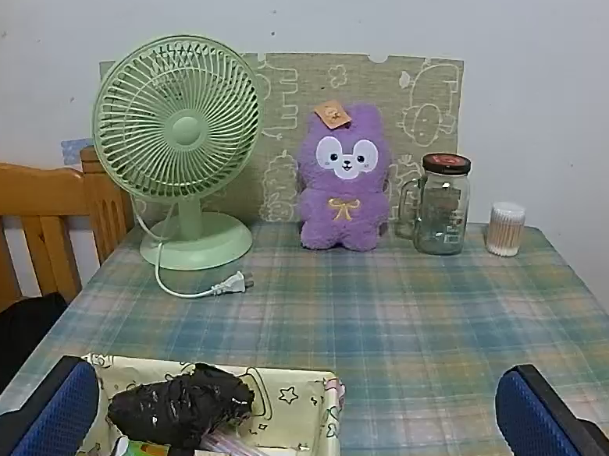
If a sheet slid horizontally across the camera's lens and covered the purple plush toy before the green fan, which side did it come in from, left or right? right
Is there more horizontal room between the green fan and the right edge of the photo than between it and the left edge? yes
